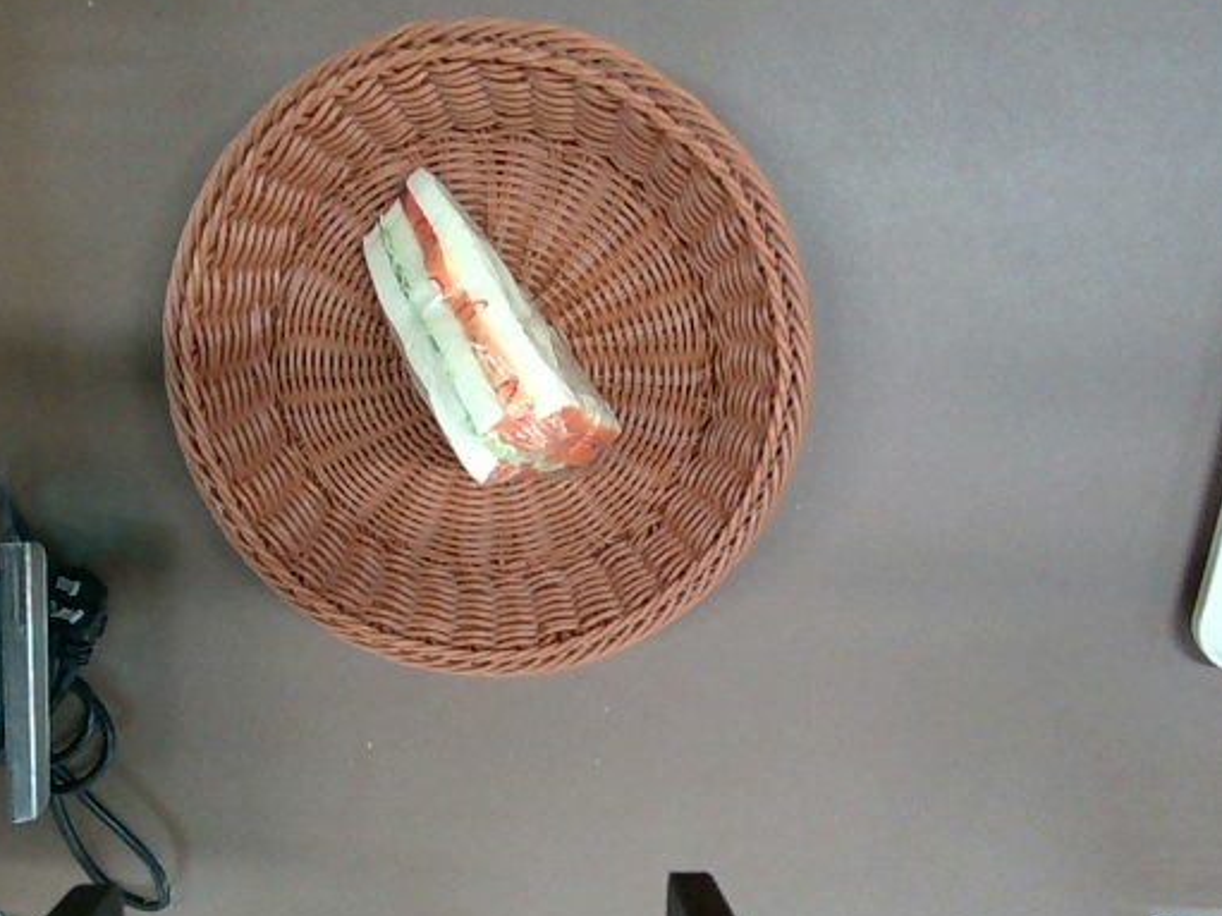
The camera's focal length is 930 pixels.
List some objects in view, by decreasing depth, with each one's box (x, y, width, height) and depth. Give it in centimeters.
round wicker basket: [165, 19, 646, 655], 43.8 cm
wrapped sandwich: [363, 170, 256, 313], 35.8 cm

